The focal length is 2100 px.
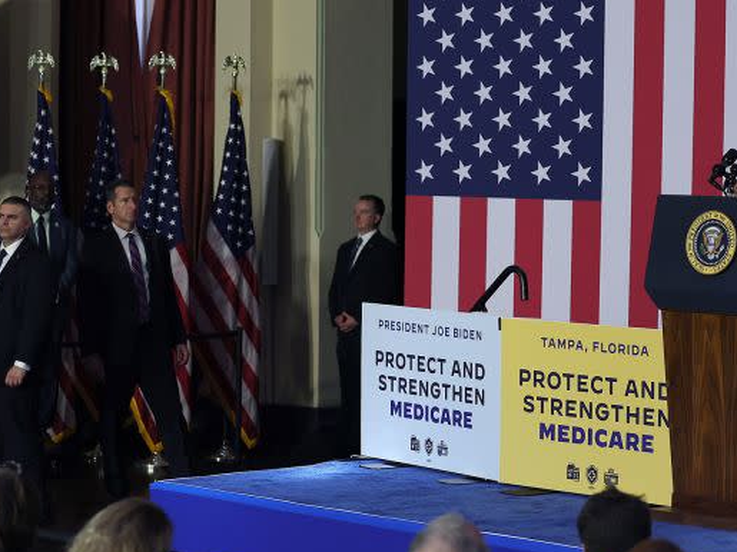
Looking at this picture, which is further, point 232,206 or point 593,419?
point 232,206

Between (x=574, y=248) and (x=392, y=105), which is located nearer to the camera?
(x=574, y=248)

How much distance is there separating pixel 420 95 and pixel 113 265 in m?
1.67

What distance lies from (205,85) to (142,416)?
6.84 ft

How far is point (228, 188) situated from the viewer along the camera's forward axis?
11.3m

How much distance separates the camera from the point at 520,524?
7074mm

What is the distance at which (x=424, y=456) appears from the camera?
8249 mm

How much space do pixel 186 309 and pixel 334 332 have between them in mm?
961

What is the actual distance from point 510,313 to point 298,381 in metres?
2.03

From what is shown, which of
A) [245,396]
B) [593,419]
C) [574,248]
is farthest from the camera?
[245,396]

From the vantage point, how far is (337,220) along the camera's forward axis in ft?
38.3

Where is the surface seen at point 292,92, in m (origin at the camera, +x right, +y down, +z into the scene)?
(-0.43, -1.03, 11.76)

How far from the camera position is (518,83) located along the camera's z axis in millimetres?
9714

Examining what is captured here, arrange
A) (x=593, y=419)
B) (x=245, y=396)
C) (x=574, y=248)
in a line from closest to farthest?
1. (x=593, y=419)
2. (x=574, y=248)
3. (x=245, y=396)

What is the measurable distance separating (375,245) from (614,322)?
1.68m

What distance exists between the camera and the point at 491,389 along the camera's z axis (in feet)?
25.8

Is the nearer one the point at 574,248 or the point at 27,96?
the point at 574,248

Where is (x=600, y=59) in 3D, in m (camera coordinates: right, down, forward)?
(1.05, -0.98, 9.52)

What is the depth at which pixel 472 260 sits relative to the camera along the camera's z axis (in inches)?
391

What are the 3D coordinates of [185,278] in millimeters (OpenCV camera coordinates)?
(-974, 11, 11122)

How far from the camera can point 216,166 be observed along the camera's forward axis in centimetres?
1206

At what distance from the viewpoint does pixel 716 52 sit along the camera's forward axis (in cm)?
916

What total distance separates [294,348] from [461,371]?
12.8 ft
